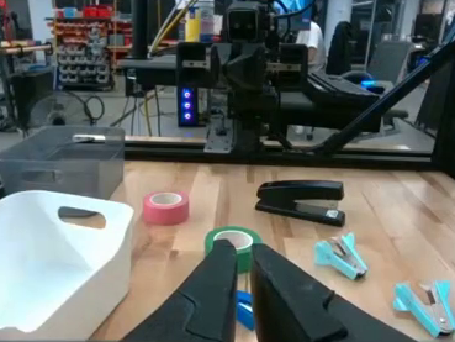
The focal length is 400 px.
**Question:** If the gripper were to line up with the teal staple remover near (432,314), would it shift left or right?
**Answer:** right

**Question:** If the gripper were to line up with the tape near (167,205), would it shift left or right?
**Answer:** left

**Question:** If the gripper were to line up with the smooth white plastic bin near (15,277), would it shift left or right?
**Answer:** left

